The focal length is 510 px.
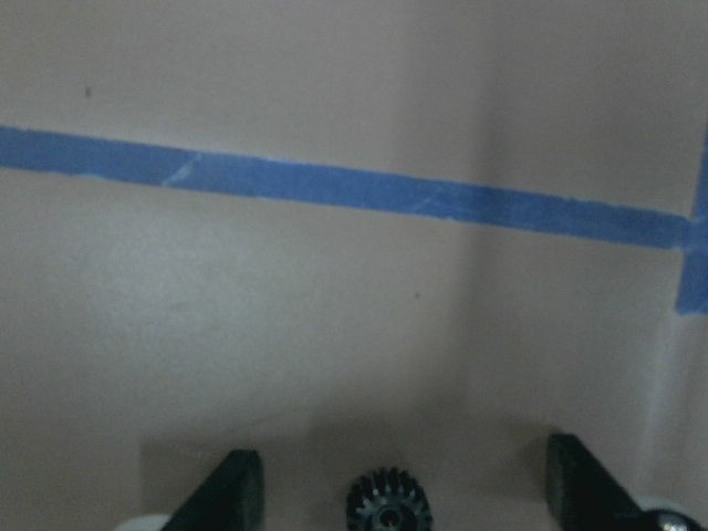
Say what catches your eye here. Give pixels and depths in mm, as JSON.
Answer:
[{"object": "small black bearing gear", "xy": [387, 503], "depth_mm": 133}]

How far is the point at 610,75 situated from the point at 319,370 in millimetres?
109

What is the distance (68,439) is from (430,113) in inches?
4.97

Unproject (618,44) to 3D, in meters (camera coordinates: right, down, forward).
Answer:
(0.068, -0.058, 0.133)

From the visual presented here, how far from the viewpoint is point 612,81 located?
0.13 m

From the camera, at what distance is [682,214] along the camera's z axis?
139mm

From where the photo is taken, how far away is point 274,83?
12.8cm

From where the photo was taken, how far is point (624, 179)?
0.14 metres

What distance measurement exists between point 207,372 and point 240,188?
0.159ft

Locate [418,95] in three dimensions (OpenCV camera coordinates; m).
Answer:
(0.016, -0.044, 0.131)

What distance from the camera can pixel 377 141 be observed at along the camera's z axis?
0.431ft

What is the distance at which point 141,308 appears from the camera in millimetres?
131

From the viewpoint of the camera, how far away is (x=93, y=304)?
0.427ft

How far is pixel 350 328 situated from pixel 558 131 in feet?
0.25

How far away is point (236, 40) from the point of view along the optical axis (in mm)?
127
